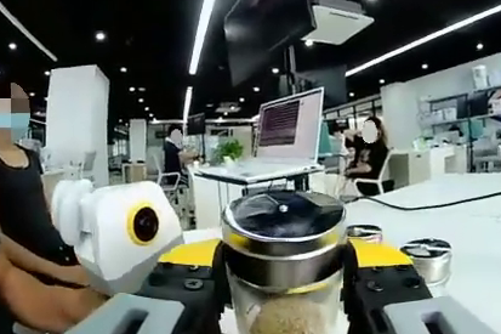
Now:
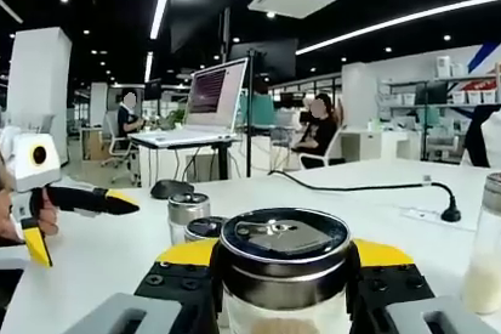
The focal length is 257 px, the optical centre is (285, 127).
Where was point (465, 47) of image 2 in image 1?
[498, 54]
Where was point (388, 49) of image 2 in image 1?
[425, 65]
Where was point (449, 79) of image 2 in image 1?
[487, 88]
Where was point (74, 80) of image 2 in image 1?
[113, 117]
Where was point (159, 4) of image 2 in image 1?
[197, 39]
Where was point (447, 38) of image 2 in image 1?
[479, 47]
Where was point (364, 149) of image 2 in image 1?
[413, 169]
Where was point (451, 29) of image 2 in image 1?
[483, 37]
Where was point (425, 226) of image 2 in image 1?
out of view
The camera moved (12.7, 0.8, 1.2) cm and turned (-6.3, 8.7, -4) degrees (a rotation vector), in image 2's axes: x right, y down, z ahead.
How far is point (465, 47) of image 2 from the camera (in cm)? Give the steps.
In image 1: (498, 54)
Lens distortion: too large to triangulate
Depth by eye ≈ 412.7 cm
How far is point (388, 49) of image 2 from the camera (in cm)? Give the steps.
In image 1: (425, 65)
Lens distortion: too large to triangulate
Depth by eye ≈ 540.4 cm
